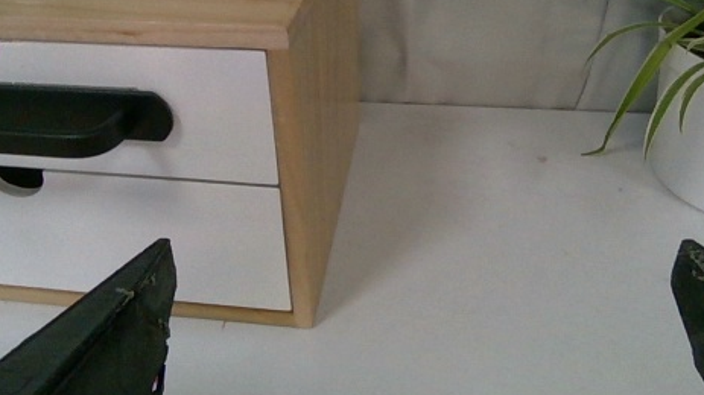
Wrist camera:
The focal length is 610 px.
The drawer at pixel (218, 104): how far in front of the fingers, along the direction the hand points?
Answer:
roughly 7.5 inches
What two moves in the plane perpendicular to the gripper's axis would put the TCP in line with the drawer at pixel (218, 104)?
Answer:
3.2 inches to the left; 3.0 inches down
